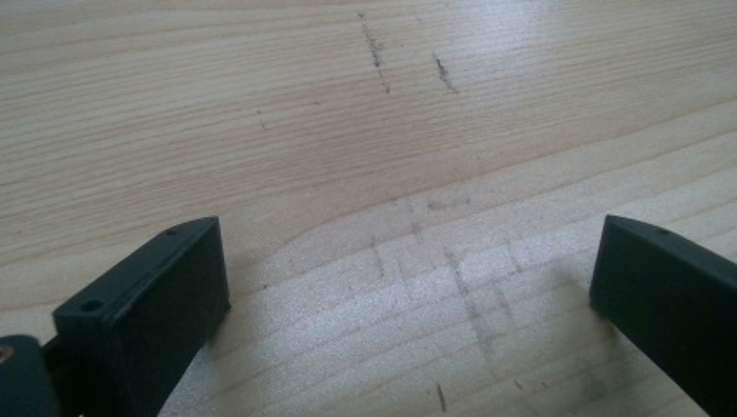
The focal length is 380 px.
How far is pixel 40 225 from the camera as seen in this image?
10.7cm

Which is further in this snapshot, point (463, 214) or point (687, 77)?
point (687, 77)

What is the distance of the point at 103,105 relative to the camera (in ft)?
0.413

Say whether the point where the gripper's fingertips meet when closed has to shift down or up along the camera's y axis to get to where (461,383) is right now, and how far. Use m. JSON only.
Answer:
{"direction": "down", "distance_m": 0.034}

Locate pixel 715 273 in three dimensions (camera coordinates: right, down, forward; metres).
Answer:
(0.055, 0.011, 0.060)

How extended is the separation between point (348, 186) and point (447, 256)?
0.035 meters

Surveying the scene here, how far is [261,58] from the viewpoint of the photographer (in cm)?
13.5

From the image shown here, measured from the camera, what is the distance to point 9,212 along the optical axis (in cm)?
10.8

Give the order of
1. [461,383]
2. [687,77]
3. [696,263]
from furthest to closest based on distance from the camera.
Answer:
[687,77]
[461,383]
[696,263]

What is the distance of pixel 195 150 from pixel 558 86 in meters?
0.122

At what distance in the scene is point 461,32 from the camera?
140mm

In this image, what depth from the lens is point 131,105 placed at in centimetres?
12.6

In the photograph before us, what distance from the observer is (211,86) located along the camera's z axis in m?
0.129

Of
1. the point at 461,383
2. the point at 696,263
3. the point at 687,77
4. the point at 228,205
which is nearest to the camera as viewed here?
the point at 696,263

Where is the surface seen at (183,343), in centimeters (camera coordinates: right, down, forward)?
(-3.4, 2.5, 6.8)

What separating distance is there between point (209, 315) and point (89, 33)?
0.131 m

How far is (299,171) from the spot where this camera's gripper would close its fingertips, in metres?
0.036

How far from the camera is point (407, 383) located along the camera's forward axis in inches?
3.46

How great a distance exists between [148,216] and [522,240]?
4.17 inches

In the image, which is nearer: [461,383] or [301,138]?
[461,383]

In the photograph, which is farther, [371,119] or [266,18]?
[266,18]

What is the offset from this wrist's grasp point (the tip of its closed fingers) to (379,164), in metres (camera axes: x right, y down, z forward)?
(-0.007, -0.021, 0.002)

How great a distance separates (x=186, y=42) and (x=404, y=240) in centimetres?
11.0

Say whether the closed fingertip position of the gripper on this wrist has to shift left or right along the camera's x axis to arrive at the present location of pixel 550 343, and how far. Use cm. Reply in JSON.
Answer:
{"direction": "right", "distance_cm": 3.5}

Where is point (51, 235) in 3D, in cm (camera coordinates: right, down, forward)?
(-9.0, 0.8, 10.5)

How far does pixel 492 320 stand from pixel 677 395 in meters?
0.044

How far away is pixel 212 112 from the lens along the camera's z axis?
12.5 centimetres
